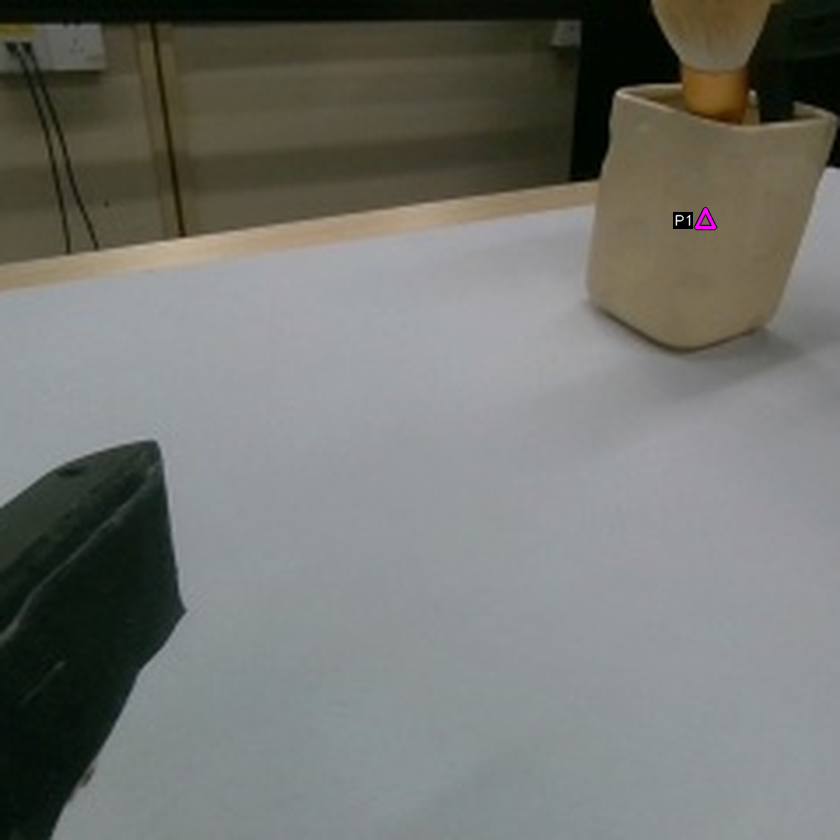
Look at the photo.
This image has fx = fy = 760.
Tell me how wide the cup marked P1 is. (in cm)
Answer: My estimate is 9.7 cm.
